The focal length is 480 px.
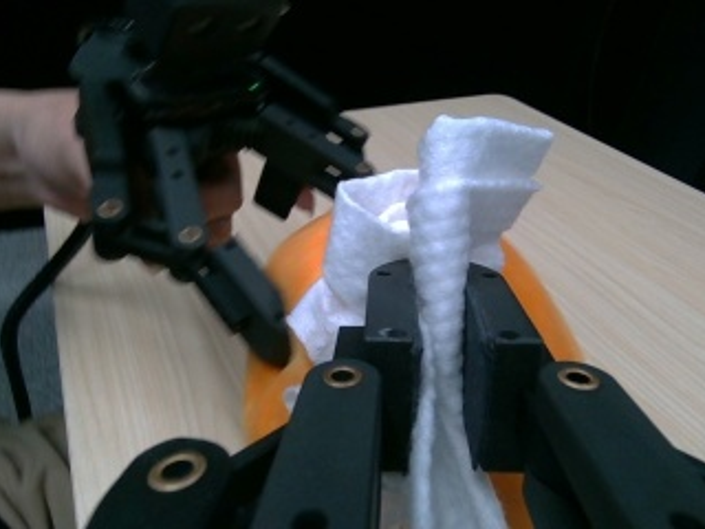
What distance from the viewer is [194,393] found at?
26.5cm

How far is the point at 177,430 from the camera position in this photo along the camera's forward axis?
0.247 m

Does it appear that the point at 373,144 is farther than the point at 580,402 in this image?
Yes

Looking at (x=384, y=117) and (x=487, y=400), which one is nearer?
(x=487, y=400)

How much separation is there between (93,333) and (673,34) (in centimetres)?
167.4

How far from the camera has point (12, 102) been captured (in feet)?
0.775

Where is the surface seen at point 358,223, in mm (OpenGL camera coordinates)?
(1, 9, -101)

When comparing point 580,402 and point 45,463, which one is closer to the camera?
point 580,402

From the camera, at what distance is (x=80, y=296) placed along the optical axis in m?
0.321

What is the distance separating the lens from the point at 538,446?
67 millimetres

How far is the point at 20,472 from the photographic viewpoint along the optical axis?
317 mm

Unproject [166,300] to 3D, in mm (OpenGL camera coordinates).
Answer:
(-121, -24, -322)

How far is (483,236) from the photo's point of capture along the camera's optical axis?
112mm

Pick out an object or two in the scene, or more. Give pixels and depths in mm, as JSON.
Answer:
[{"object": "folded white wipe", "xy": [446, 254], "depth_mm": 88}]

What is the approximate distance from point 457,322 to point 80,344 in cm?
27.0

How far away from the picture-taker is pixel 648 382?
0.282 meters

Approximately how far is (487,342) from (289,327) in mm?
73

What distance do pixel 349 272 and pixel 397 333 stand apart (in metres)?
0.034
